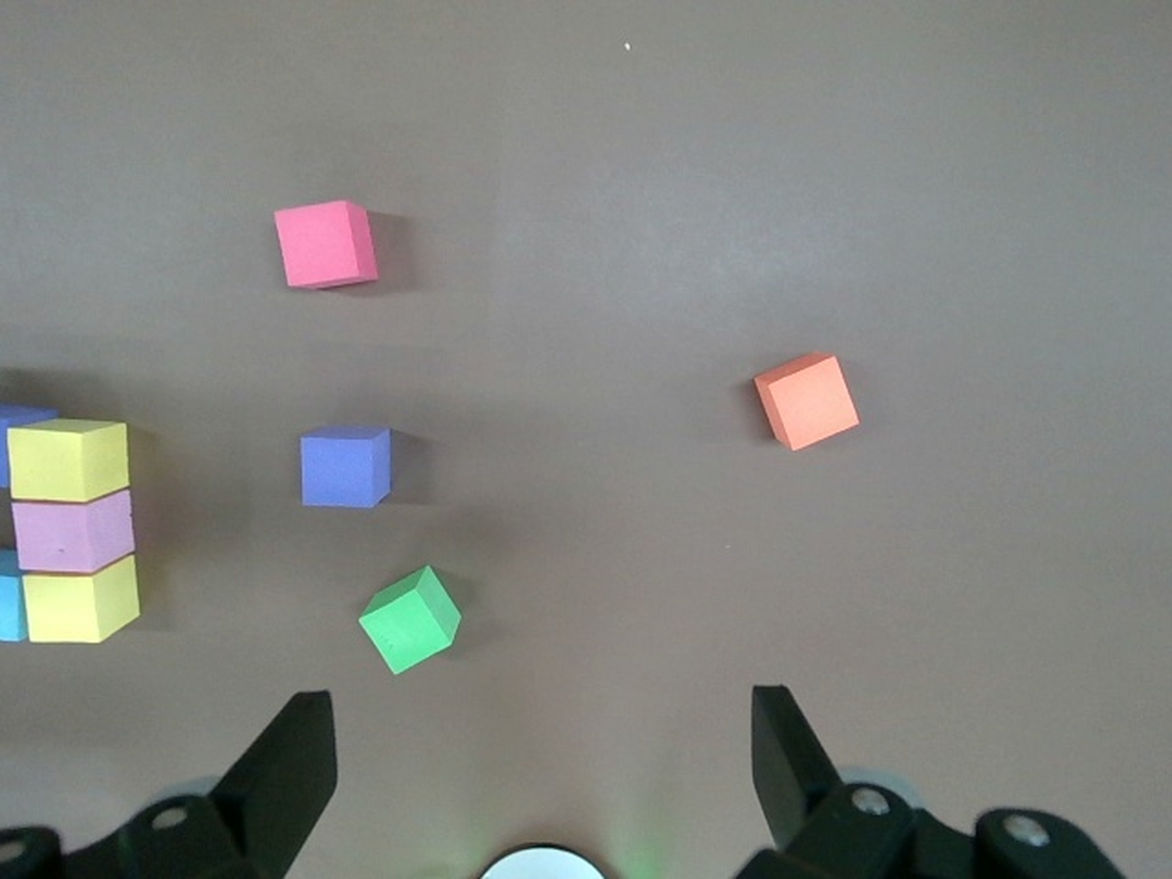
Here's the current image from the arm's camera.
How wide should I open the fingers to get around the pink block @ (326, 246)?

My estimate is 7.1 cm.

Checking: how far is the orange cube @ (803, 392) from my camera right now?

Close to 58.7 cm.

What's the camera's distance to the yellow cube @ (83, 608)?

Roughly 61.4 cm from the viewpoint.

